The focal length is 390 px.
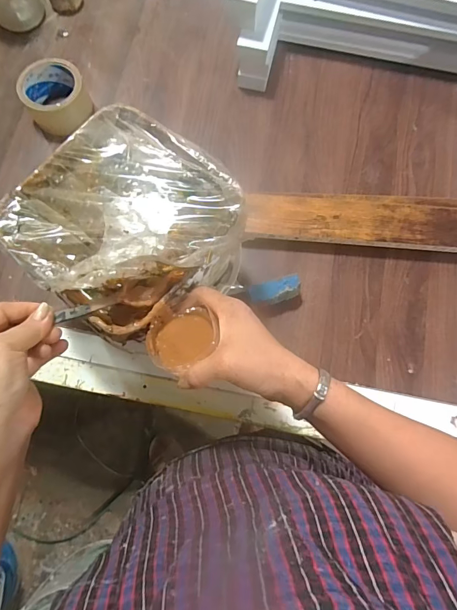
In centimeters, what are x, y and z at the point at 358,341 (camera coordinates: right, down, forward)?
(17.9, 5.0, 53.9)

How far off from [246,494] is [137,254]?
212 millimetres

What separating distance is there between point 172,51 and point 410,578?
29.73 inches

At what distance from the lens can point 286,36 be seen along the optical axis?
63.5 cm

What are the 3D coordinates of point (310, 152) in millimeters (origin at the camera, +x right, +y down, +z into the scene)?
(130, -241, 607)

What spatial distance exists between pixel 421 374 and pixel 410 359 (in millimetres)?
22

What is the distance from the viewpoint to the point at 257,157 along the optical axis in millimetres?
607

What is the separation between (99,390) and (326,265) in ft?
1.19

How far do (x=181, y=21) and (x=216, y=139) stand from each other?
249 millimetres

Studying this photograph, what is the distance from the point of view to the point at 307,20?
616 millimetres

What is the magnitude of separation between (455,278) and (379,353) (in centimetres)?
16.3

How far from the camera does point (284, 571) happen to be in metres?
0.19

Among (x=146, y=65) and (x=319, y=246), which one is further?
(x=146, y=65)

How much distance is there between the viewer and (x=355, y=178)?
602 mm

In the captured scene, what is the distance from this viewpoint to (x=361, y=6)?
58.9cm

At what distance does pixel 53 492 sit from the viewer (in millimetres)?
1315

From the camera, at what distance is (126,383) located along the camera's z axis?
52.6 cm

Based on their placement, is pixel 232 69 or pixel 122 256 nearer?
pixel 122 256

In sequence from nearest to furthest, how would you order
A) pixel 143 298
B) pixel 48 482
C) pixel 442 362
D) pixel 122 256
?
pixel 122 256
pixel 143 298
pixel 442 362
pixel 48 482

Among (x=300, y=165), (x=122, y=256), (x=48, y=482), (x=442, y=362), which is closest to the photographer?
(x=122, y=256)

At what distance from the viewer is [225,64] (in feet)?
2.13

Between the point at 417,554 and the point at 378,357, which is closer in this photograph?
the point at 417,554

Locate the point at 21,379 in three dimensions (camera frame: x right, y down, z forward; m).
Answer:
(-0.156, 0.056, 0.291)
